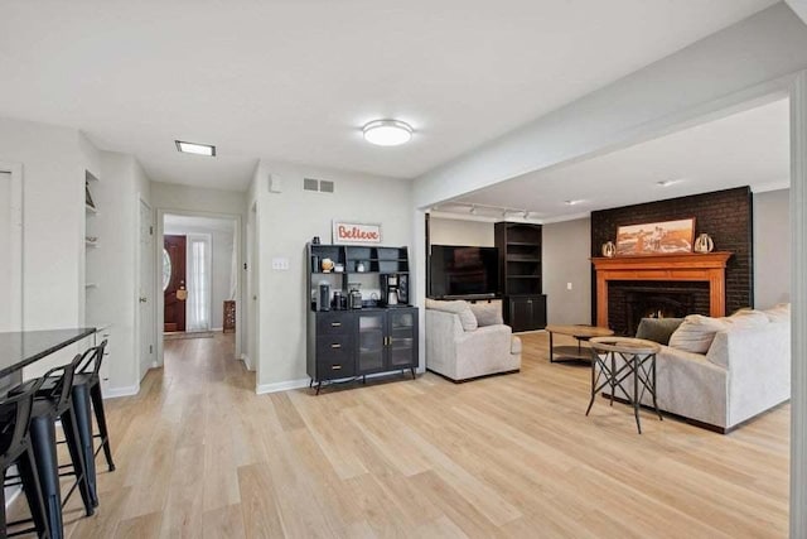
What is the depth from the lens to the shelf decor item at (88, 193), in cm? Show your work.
Edge pixels: (86, 181), (93, 208)
Real span parallel to the image plane ≈ 27.6 cm
Span in the image = √((93 - 86)² + (208 - 181)²) = 28 px
Focal length ≈ 360 px
Distance = focal length × real span / span in the image = 360 × 27.6 / 28 = 354.9 cm
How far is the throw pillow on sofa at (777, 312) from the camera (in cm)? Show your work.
Edge pixels: (764, 312), (790, 312)
Real span parallel to the image plane ≈ 26.8 cm
Span in the image = 790 - 764 = 26 px
Distance = focal length × real span / span in the image = 360 × 26.8 / 26 = 371.1 cm
